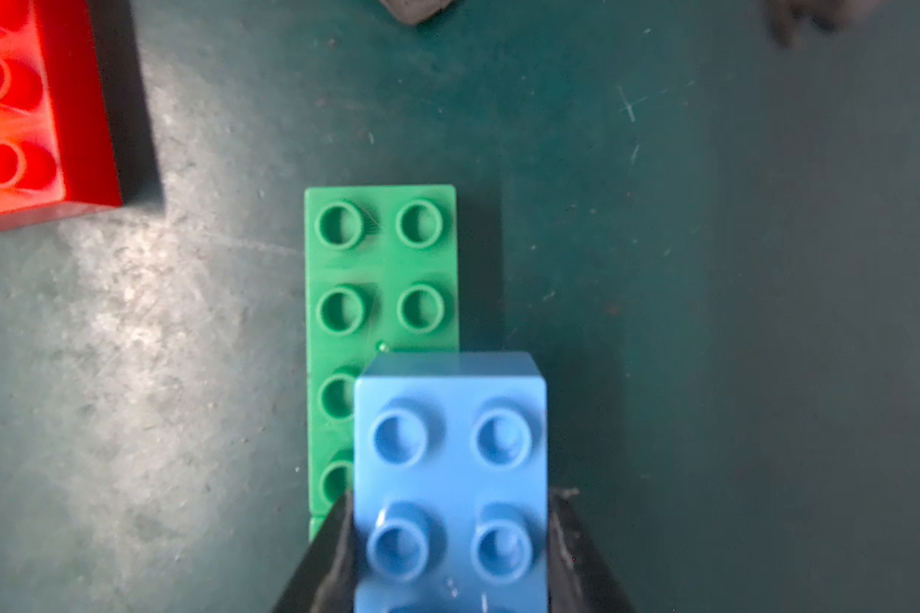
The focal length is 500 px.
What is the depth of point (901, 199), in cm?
13.7
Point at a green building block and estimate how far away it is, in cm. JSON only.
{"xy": [384, 297], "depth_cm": 10.5}
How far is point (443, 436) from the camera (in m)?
0.078
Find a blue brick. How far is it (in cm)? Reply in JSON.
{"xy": [453, 605], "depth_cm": 7.6}
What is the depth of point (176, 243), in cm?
12.5
